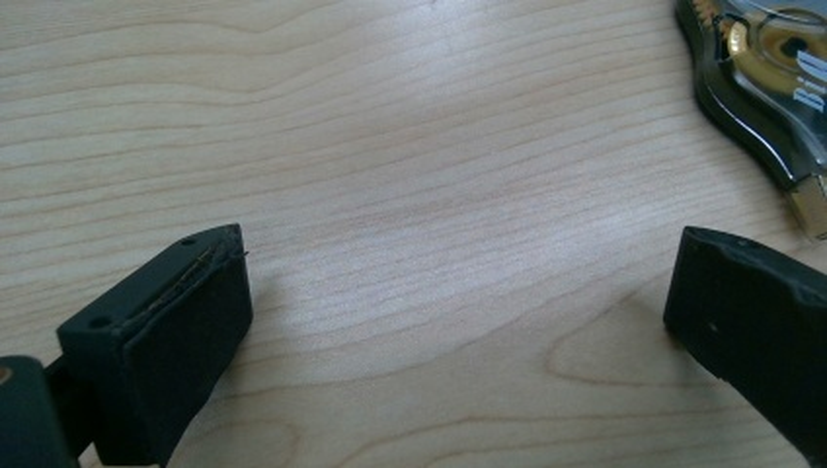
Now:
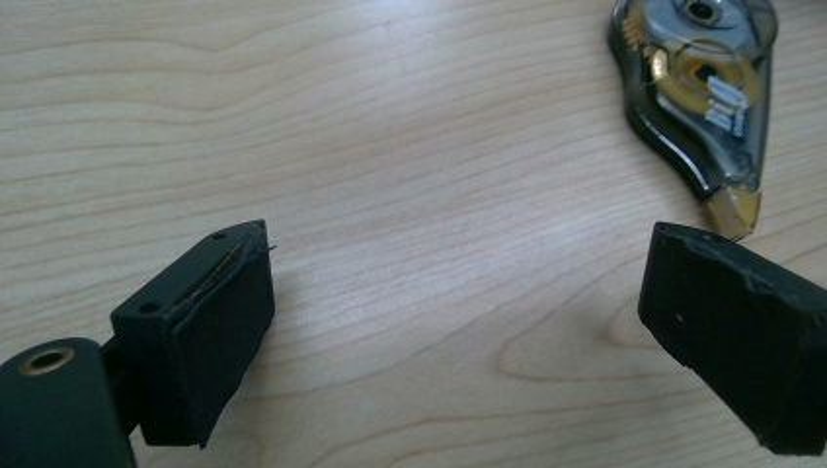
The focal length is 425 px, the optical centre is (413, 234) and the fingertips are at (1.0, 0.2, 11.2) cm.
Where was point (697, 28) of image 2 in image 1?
out of view
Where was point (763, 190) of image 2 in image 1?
out of view
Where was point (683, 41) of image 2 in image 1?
[767, 12]
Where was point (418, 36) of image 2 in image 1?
[466, 14]
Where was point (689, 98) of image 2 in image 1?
[773, 76]
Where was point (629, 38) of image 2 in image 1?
[701, 11]
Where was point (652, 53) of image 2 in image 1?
[728, 27]
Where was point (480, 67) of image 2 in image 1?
[533, 45]
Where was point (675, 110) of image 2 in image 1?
[756, 89]
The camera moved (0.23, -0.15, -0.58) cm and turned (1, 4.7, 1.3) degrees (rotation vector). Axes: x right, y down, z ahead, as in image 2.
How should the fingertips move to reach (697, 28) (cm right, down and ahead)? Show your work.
Match in image 1: out of view, so can't triangulate
Depth by eye ≈ 13.3 cm
Right of the camera = (x − centre x) × depth / focal length = (697 − 413) × 13.3 / 425 = 8.9 cm
Down from the camera = (y − centre y) × depth / focal length = (28 − 234) × 13.3 / 425 = -6.4 cm
From the fingertips = (right, down, depth) − fingertips = (8.9, -6.4, 13.3) − (1.0, 0.2, 11.2) = (7.9, -6.6, 2.1) cm
Would closing now pinch that exact spot? no
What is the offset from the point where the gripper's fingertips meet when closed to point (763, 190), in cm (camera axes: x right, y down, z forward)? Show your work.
Match in image 1: out of view, so can't triangulate
Depth by eye ≈ 12.4 cm
Right of the camera = (x − centre x) × depth / focal length = (763 − 413) × 12.4 / 425 = 10.2 cm
Down from the camera = (y − centre y) × depth / focal length = (190 − 234) × 12.4 / 425 = -1.3 cm
From the fingertips = (right, down, depth) − fingertips = (10.2, -1.3, 12.4) − (1.0, 0.2, 11.2) = (9.2, -1.5, 1.2) cm
Would closing now pinch that exact spot? no
